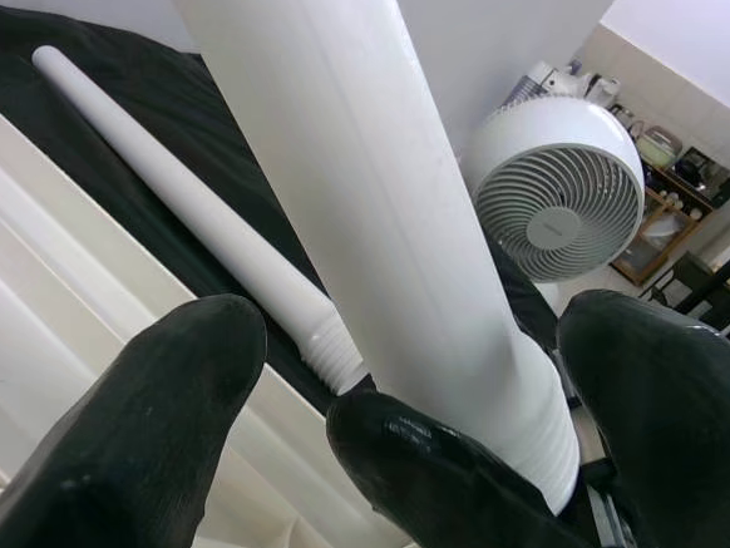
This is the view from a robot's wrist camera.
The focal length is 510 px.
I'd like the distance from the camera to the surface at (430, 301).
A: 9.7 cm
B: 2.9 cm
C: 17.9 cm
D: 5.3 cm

A

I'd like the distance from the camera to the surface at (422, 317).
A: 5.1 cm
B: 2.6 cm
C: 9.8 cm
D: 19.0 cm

C

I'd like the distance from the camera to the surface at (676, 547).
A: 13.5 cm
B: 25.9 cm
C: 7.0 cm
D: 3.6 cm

C

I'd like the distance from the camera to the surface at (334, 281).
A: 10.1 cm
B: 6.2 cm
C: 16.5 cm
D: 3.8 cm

A

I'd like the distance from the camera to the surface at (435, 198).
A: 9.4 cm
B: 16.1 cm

A

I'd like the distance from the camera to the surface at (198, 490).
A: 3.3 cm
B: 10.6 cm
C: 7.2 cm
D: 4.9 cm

C

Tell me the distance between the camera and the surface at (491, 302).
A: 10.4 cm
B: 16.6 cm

A

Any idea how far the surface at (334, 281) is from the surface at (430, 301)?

1.9 cm.

